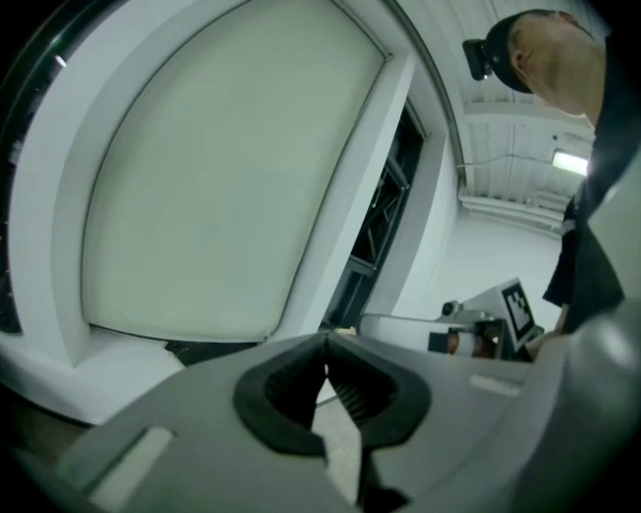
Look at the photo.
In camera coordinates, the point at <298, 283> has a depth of 65 centimeters.
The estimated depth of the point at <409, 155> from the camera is 122 centimeters.
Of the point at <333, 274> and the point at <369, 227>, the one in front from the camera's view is the point at <333, 274>.
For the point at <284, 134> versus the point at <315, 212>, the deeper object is the point at <315, 212>.
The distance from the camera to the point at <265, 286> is 60 centimeters.
